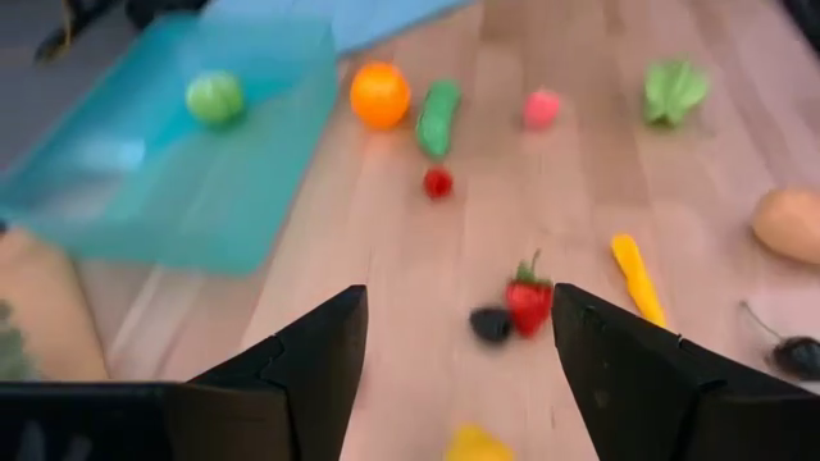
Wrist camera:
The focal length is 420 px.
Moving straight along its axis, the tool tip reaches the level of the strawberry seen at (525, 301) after 13.1 cm.
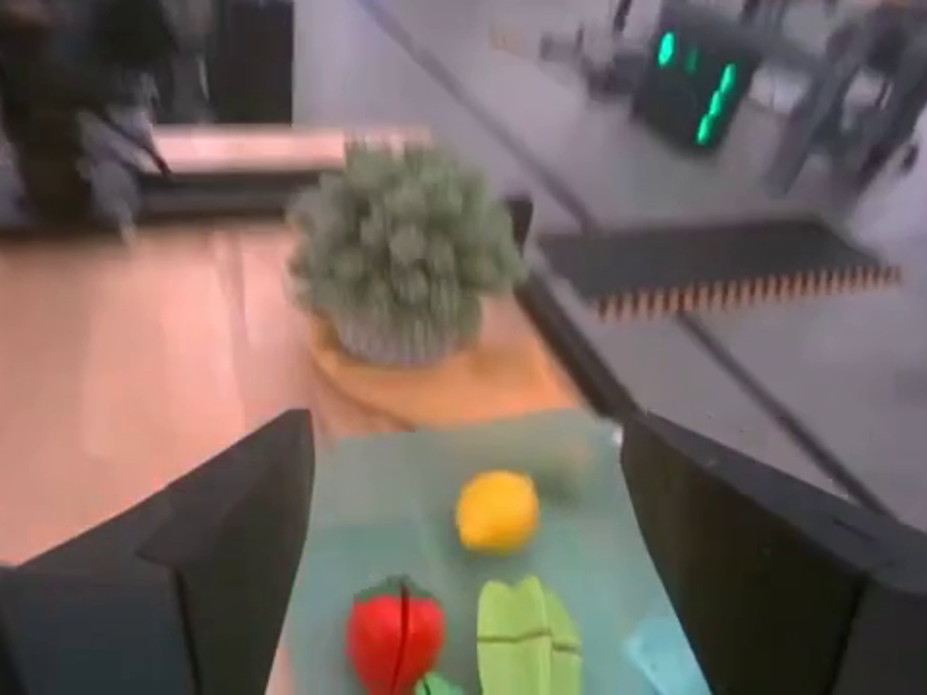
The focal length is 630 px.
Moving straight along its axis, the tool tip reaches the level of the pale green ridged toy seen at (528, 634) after 12.0 cm.
